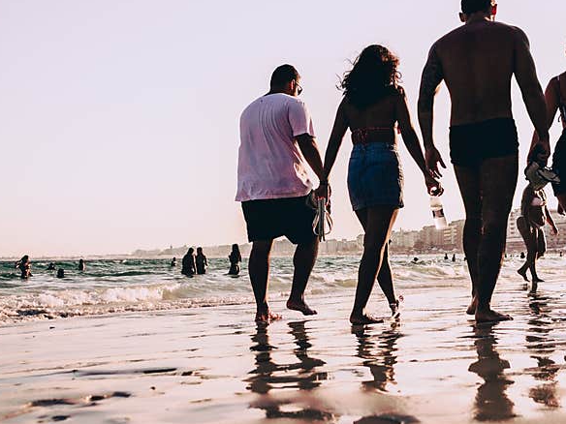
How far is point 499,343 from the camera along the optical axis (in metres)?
3.07

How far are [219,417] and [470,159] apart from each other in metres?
3.21

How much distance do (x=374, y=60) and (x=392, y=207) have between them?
1.09m

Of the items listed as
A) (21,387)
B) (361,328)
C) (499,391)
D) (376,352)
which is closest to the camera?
(499,391)

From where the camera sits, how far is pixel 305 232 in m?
5.14

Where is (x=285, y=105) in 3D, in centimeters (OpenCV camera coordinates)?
(2, -86, 520)

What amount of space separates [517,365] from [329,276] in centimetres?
1602

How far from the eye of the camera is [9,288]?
16.5 m

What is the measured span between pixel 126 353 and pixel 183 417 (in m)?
1.90

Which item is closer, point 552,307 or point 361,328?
point 361,328

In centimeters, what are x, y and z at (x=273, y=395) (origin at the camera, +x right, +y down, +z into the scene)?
(-3, 58, 200)

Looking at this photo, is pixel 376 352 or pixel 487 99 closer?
pixel 376 352

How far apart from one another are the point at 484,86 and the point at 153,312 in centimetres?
541

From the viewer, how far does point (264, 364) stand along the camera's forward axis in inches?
109

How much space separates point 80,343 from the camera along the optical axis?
4.33m

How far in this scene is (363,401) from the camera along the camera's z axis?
1.83 metres

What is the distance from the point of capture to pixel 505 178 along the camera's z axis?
4310 millimetres

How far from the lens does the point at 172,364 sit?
2937 mm

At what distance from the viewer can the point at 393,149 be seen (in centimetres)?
477

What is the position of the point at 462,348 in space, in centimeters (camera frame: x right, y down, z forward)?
(82, 63, 295)

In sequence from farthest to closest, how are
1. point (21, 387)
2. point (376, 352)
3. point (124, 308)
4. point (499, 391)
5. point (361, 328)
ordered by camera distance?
point (124, 308) > point (361, 328) > point (376, 352) > point (21, 387) > point (499, 391)

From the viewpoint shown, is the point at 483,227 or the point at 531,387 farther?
the point at 483,227

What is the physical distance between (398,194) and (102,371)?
2.62 m
